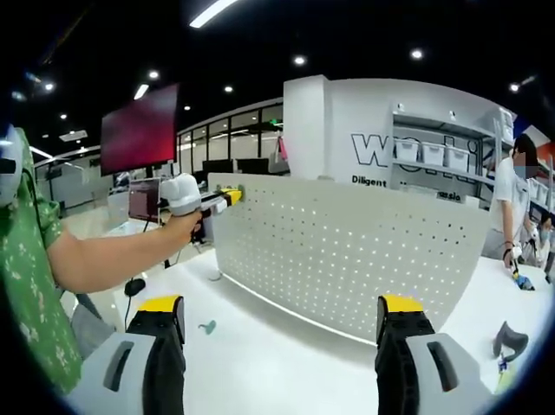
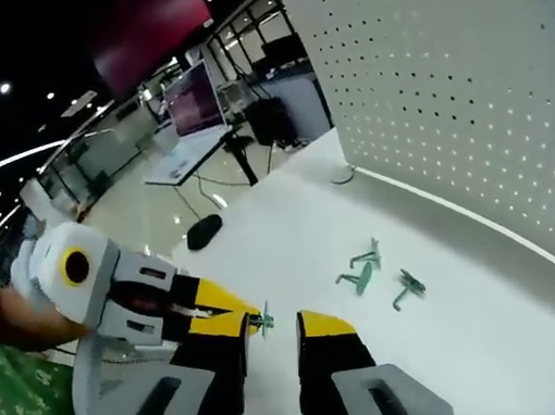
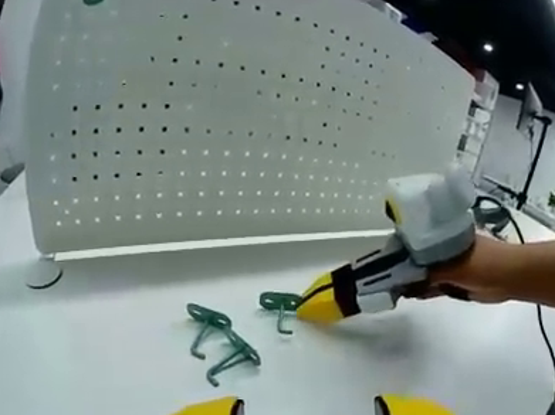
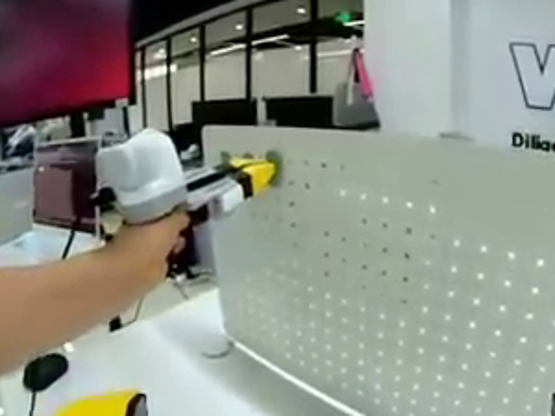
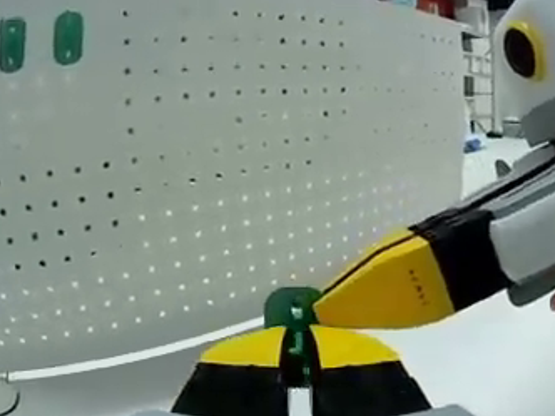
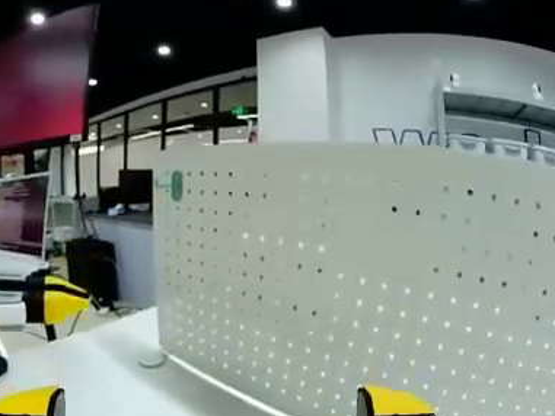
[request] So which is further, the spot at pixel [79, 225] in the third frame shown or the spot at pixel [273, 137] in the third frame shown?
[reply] the spot at pixel [273, 137] in the third frame shown
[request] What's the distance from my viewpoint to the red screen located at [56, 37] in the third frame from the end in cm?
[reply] ~68.9 cm
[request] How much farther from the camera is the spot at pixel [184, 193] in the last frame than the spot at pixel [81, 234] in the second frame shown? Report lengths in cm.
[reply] 31.9 cm
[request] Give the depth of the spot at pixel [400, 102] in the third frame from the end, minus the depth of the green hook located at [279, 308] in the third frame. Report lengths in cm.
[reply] 229.2 cm
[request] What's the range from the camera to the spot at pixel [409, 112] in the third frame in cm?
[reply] ~45.1 cm
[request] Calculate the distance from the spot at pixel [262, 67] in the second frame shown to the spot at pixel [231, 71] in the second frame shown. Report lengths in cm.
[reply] ~318.2 cm
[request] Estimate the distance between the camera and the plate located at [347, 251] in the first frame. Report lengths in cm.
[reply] ~33.0 cm
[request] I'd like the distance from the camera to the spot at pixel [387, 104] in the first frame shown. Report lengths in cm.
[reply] ~194.8 cm
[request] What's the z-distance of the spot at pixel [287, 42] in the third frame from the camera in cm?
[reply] ~32.3 cm
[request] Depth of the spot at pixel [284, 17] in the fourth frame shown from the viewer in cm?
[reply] ~414.0 cm
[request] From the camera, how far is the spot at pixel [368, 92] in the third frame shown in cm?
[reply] ~40.1 cm
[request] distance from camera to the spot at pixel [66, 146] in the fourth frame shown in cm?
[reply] ~88.9 cm
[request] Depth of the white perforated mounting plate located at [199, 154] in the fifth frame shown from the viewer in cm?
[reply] ~31.5 cm
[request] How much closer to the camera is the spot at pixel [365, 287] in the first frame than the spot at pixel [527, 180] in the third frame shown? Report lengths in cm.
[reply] 126.1 cm
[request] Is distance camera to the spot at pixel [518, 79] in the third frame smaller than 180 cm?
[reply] no
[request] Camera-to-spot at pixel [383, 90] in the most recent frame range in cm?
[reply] ~255.3 cm
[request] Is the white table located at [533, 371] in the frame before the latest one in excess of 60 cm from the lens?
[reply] no
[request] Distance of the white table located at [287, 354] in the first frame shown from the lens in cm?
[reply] ~33.0 cm
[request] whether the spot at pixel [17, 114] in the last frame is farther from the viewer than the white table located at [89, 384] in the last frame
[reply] yes
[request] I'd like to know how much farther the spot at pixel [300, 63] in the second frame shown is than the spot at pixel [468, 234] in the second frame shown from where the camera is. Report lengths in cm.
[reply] ~213.1 cm
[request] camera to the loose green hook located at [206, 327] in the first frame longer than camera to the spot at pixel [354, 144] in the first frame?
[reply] no
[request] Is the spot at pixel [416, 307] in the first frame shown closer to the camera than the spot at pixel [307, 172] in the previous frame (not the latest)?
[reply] yes
